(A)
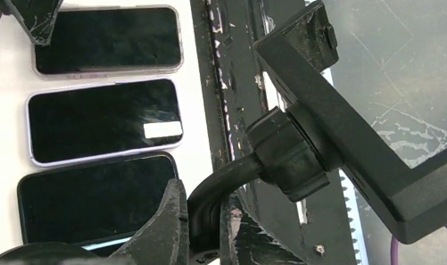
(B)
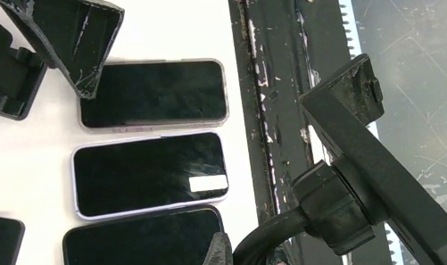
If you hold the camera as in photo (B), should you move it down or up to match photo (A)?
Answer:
down
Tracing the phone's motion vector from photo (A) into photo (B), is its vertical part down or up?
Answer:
down
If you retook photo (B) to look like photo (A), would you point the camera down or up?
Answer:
down
